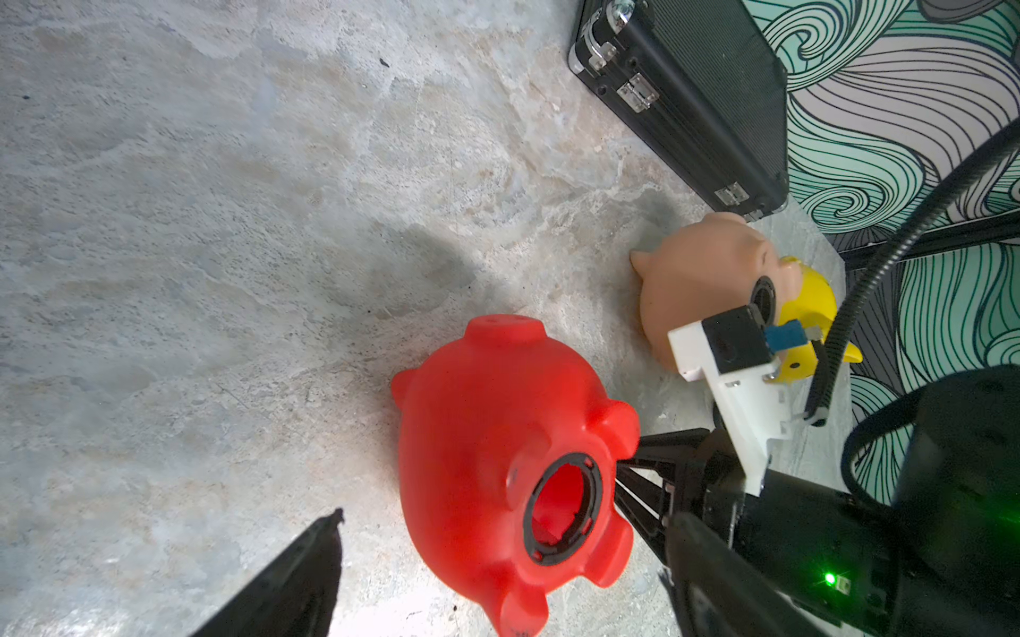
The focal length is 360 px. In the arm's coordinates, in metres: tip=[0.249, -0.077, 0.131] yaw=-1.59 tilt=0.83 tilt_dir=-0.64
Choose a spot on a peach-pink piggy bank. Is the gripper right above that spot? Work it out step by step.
Peach-pink piggy bank: pixel (713, 268)
Going straight down, the gripper lands at: (433, 488)
Error right in the image ≈ 0.217 m
Error up in the image ≈ 0.118 m
Image right, in the arm's axes = (cos(yaw), sin(yaw)) = (cos(-1.59), sin(-1.59)) = (-0.019, -1.000)
Image up, in the arm's axes = (-sin(yaw), cos(yaw)) = (1.000, -0.019)
Move = error right × image right + error up × image up = 0.217 × (-0.019, -1.000) + 0.118 × (1.000, -0.019) = (0.114, -0.219) m
Goal = tip + move = (0.249, -0.077) + (0.114, -0.219) = (0.363, -0.296) m
Distance to move = √(0.114² + (-0.219)²) = 0.247 m
Lined up (within 0.02 m)? 0.247 ≥ 0.02, so no
